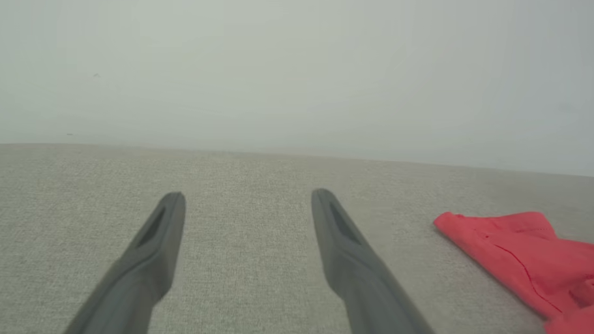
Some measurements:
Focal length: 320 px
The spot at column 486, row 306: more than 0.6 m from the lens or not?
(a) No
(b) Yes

(a)

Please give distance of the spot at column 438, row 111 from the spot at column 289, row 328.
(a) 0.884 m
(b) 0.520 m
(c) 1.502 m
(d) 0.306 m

(b)

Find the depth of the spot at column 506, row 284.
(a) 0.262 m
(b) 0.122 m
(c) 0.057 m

(a)

